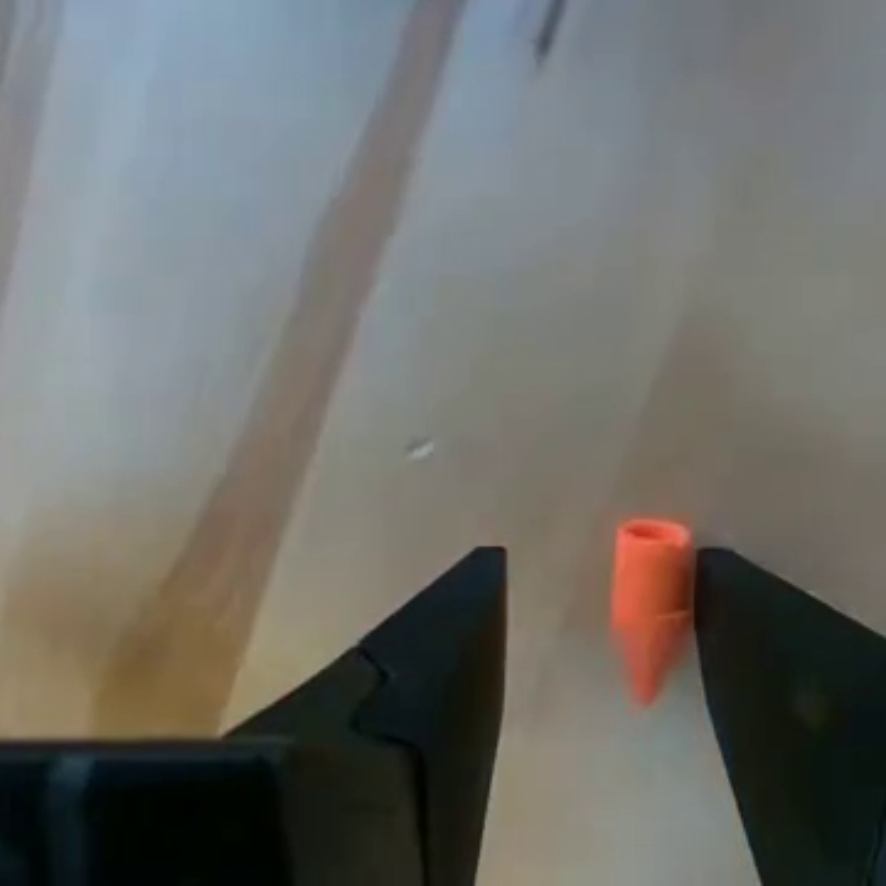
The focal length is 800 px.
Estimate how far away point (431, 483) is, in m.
0.12
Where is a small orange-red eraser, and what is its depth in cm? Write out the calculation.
Location: (650, 594)
Endpoints: (645, 705), (656, 520)
Apparent size = √((656 − 645)² + (705 − 520)²) = 185 px
True size ≈ 2.9 cm
Depth = focal length × true size ÷ apparent size = 800 × 2.9 ÷ 185 = 12.5 cm
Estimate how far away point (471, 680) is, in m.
0.07
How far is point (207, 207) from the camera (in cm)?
12.7
